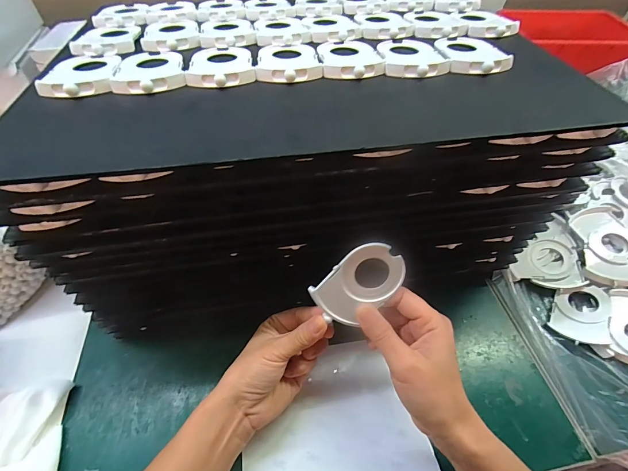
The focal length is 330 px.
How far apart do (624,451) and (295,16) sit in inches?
22.49

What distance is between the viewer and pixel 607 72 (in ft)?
1.997

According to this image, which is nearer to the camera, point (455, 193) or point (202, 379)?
point (455, 193)

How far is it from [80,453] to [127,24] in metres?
0.450

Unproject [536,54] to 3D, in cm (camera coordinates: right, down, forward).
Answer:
(22.5, -18.4, 33.4)

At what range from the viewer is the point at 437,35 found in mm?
355

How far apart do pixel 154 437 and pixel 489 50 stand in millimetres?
495

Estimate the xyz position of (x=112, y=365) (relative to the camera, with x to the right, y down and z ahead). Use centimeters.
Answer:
(-22.1, 14.2, 36.4)

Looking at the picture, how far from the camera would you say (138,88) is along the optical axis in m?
0.274

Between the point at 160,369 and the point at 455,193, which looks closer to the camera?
the point at 455,193

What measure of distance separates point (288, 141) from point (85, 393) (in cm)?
33.7

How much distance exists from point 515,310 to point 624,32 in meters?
0.784

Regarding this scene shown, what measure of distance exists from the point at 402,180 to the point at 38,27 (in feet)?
2.692

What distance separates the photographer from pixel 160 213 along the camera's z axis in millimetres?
254

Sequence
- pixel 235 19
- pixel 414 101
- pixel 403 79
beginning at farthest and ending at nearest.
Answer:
pixel 235 19, pixel 403 79, pixel 414 101

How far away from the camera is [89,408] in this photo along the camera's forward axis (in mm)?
334

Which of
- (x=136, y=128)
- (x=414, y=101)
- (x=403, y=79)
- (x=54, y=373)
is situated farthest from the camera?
(x=54, y=373)

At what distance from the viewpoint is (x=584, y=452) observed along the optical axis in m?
0.312

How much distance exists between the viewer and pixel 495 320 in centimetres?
39.8

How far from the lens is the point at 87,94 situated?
0.274 m

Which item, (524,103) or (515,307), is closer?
(524,103)

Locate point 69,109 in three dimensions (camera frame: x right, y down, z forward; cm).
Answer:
(-19.6, -10.1, 26.5)

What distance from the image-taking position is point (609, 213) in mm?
431
